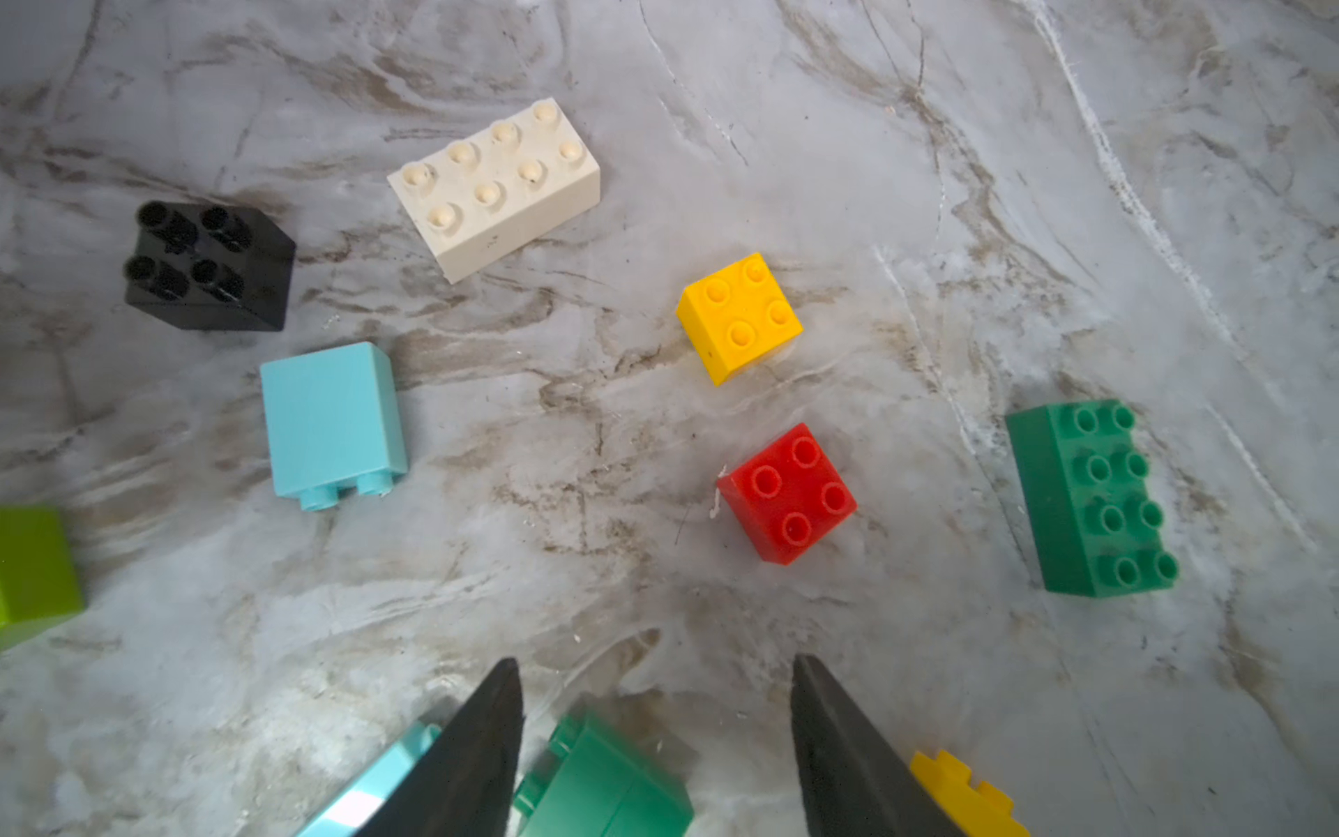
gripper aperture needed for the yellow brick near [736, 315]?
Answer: 1.4 in
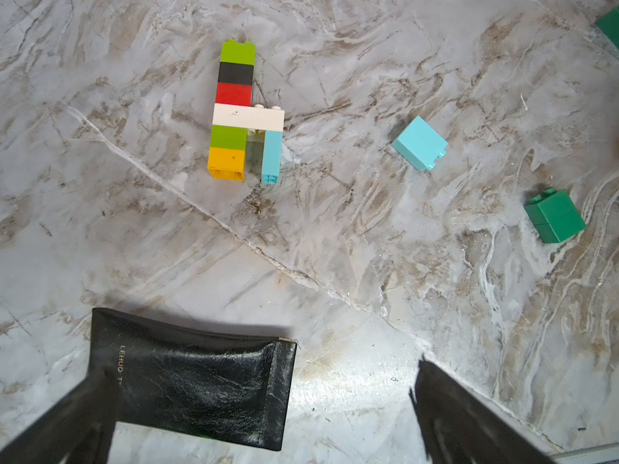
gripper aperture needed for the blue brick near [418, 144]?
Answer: 1.6 in
